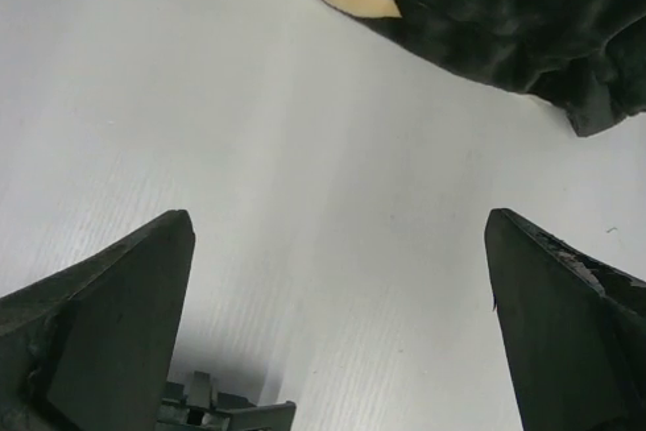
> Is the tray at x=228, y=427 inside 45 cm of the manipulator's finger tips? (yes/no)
Yes.
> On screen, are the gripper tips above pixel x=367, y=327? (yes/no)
Yes.
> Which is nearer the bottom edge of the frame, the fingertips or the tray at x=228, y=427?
The tray at x=228, y=427.
